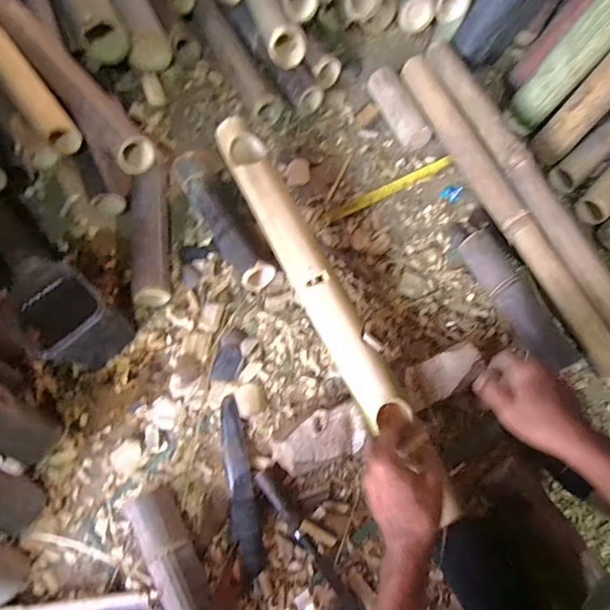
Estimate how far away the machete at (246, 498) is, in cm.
61.9
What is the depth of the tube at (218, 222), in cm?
70.2
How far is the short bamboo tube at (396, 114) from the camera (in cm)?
79.0
